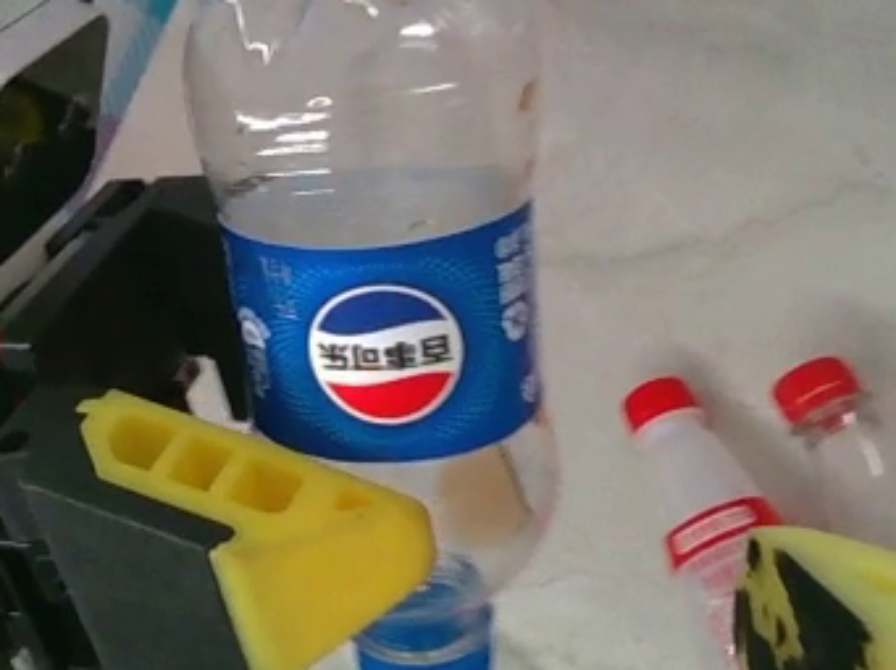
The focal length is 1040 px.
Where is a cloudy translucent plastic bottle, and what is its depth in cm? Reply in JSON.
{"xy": [361, 88], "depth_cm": 17.1}
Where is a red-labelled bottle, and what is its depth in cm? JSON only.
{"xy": [886, 495], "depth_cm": 37.1}
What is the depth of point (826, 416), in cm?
37.3
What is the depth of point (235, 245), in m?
0.190
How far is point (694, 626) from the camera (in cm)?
41.2
